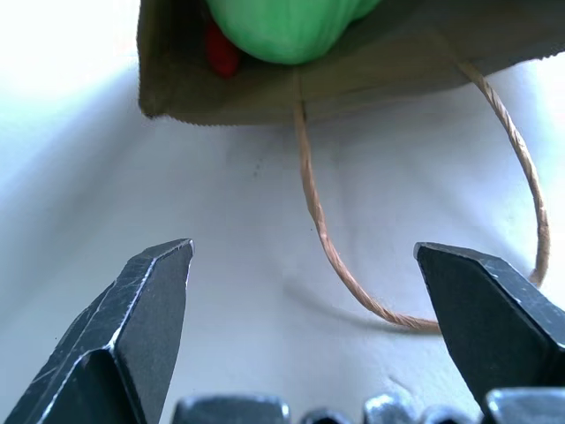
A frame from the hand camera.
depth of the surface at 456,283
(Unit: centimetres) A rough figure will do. Roughly 8 centimetres.
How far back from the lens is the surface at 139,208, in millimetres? Approximately 178 millimetres.
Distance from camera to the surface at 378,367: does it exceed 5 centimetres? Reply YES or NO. YES.
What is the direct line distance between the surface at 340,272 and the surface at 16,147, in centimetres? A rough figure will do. About 23 centimetres, straight-line.
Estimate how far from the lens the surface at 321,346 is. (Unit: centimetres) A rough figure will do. Approximately 12 centimetres.
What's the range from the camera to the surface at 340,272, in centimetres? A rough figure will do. The surface at 340,272 sits about 13 centimetres away.
